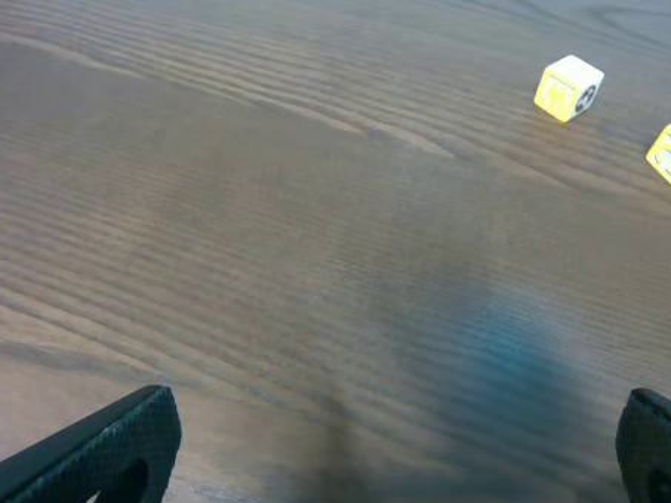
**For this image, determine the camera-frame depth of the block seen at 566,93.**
That's 32.9 cm.

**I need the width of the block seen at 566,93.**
About 4.0 cm, judging by the image.

